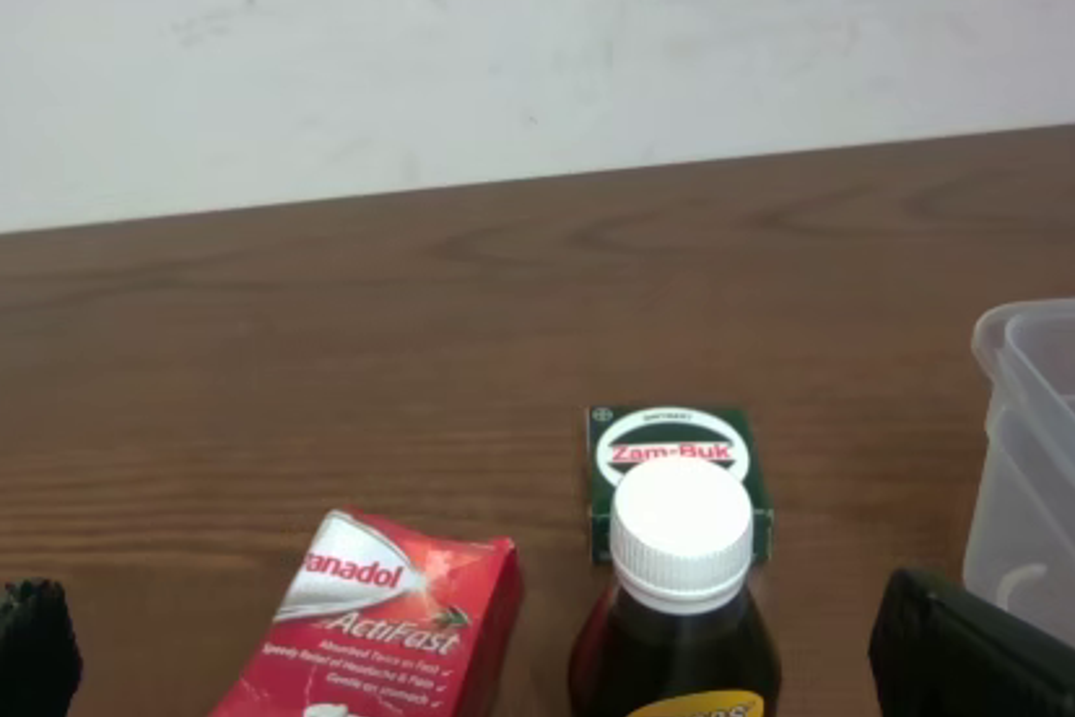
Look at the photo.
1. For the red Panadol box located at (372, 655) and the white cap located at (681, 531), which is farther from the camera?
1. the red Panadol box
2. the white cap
1
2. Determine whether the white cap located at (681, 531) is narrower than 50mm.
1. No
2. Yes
2
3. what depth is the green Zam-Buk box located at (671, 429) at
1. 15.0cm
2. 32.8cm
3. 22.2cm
2
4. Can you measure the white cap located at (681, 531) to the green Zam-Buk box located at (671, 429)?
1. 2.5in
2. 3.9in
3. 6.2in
3
